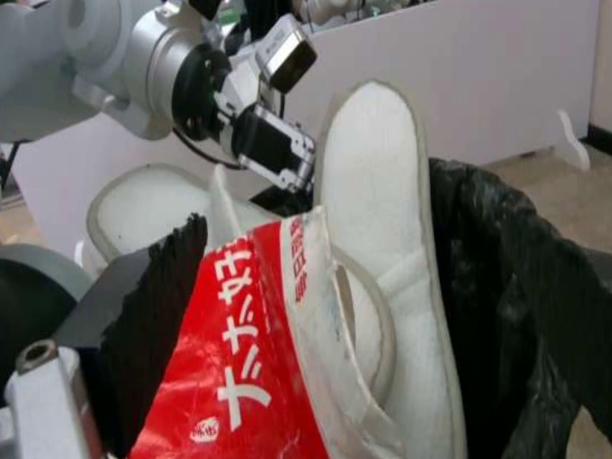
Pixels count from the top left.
Euclidean the spot at (305,114)–the spot at (480,1) (mm): 538
distance from camera to the spot at (349,42) (mm): 1007
distance between the spot at (462,8) and the spot at (548,110) (mm): 373
the spot at (548,110) distance to camera (mm): 1070
the spot at (498,73) depth estimate (mm): 1036
estimated depth of the spot at (563,20) (mm): 989
lens-to-spot at (480,1) distance (mm): 972
direct distance the spot at (349,42)–the spot at (563,20) (mm): 614
